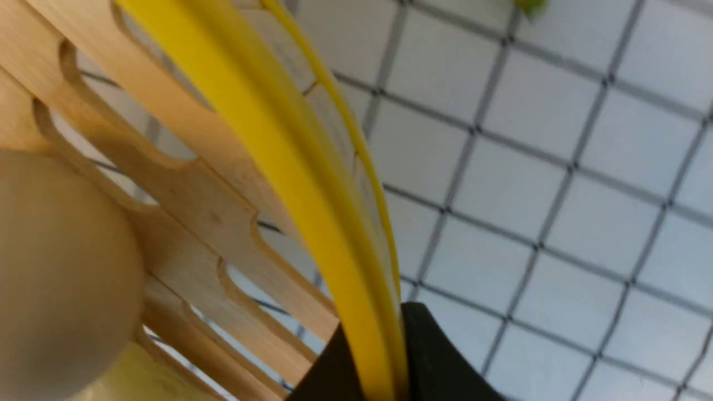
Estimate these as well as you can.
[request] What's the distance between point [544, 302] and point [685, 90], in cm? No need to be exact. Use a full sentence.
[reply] From point [544, 302] to point [685, 90] it is 11 cm.
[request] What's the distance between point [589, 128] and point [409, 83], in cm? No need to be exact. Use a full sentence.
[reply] From point [589, 128] to point [409, 83] it is 8 cm.
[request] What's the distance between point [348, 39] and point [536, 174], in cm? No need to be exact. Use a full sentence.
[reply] From point [348, 39] to point [536, 174] it is 11 cm.
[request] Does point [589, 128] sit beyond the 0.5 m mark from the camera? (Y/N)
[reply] N
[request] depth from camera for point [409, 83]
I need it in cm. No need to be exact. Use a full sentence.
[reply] From where the picture was taken, point [409, 83] is about 23 cm away.
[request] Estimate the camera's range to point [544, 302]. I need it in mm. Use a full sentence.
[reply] Relative to the camera, point [544, 302] sits at a depth of 250 mm.
